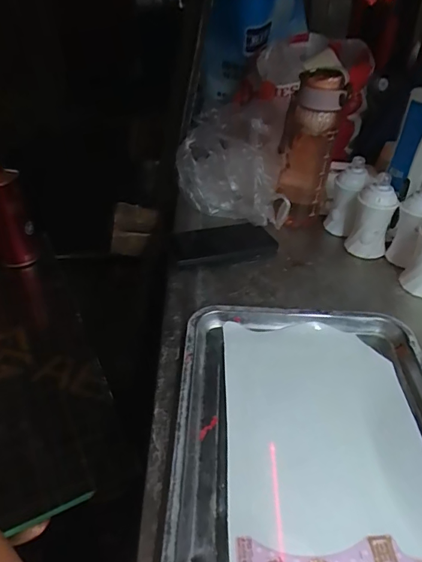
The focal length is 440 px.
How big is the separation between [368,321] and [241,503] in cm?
26.1

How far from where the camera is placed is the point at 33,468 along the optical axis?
53.7cm

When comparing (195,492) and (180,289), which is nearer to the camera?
(195,492)

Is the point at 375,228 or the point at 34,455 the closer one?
the point at 34,455

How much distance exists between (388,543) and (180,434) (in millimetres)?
185

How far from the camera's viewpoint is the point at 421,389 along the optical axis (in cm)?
45.2

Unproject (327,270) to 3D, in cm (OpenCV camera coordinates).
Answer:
(16.7, -1.5, 62.8)

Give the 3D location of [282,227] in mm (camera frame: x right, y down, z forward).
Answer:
(113, -86, 699)

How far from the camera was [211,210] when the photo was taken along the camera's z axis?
744mm

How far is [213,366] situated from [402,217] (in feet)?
1.157

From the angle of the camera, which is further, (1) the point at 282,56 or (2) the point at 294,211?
(1) the point at 282,56

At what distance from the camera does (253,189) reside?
2.201 ft

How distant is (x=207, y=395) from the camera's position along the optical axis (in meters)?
0.436

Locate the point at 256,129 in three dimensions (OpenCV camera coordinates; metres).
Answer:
(0.073, -0.241, 0.697)

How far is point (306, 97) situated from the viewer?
610mm

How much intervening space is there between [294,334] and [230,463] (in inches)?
7.09

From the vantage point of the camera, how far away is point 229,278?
61.2cm

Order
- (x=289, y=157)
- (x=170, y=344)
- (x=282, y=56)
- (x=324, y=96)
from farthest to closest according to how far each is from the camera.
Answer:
(x=282, y=56), (x=289, y=157), (x=324, y=96), (x=170, y=344)

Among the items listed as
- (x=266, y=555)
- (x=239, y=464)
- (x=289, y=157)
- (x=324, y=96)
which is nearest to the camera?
(x=266, y=555)

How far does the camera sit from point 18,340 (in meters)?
0.696

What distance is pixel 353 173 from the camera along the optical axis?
0.655 m

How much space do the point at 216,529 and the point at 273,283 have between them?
1.060 feet

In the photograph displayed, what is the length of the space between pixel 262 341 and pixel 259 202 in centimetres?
25.5
